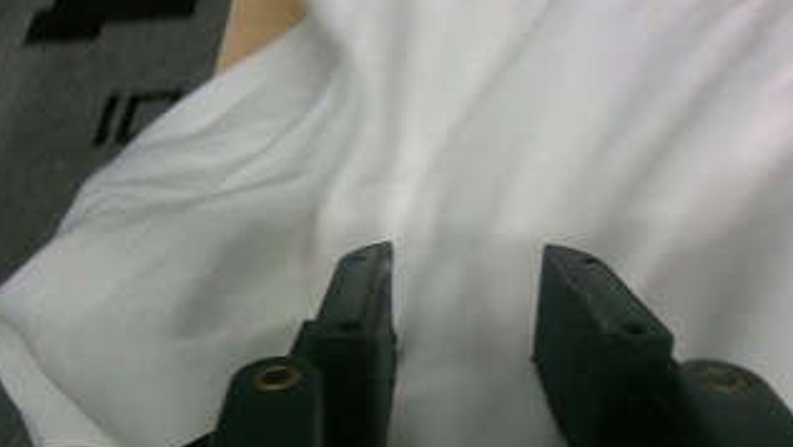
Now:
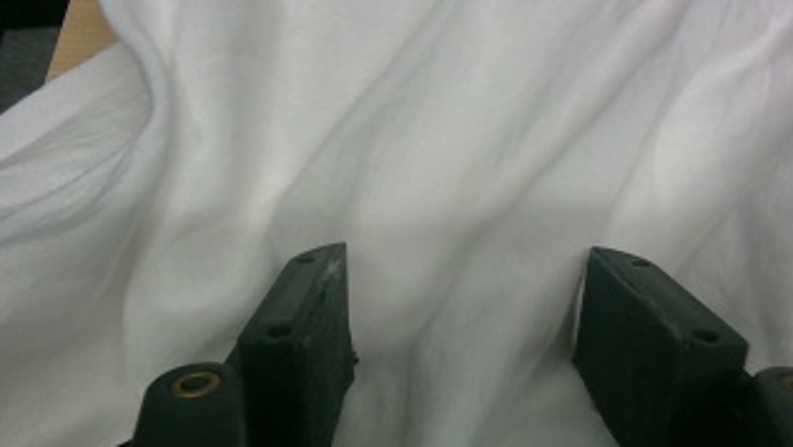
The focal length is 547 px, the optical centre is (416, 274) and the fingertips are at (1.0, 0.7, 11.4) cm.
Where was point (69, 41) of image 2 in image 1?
[236, 31]
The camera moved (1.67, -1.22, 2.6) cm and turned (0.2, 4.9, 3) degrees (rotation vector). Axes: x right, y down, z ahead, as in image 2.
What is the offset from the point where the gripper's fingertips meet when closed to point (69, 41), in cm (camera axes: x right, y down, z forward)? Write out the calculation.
Same point in image 1: (236, 31)
Lens distortion: small
Without the rotation = (236, 31) rotated by (-0.2, -4.9, -3) degrees = (170, 36)
Disparity in x = 170 - 69 = 101 px
Pixels from centre = 170 - 416 = -246 px
Depth = (focal length × move right - pixels from centre × move ahead) / disparity = (547 × 1.67 - (-246) × 2.6) / 101 = (913.49 - (-639.6)) / 101 = 1553.09 / 101 = 15.4 cm
Right of the camera ≈ -10.0 cm
Down from the camera ≈ -6.6 cm
Offset = (right, down, depth) - fingertips = (-10.0, -6.6, 15.4) - (1.0, 0.7, 11.4) = (-11.0, -7.3, 4.0) cm
Between the fingers? no
